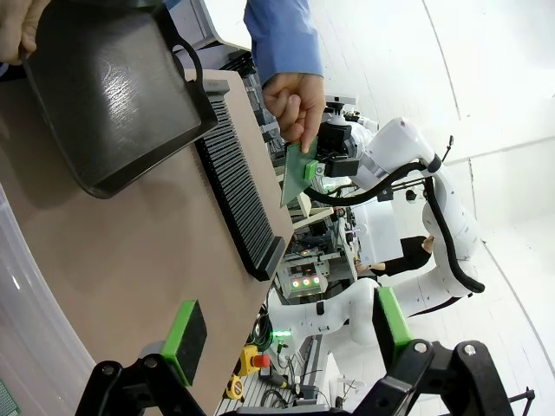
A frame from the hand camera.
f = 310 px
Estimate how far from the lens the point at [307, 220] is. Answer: 221.4 cm
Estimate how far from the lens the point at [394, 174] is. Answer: 63.3 cm
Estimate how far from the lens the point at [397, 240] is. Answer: 258.1 cm
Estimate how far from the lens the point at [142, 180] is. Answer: 46.9 cm
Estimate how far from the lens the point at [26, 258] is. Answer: 18.1 cm
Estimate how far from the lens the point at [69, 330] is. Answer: 20.2 cm
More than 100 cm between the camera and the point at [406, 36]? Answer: Yes
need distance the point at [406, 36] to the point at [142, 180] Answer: 422.8 cm
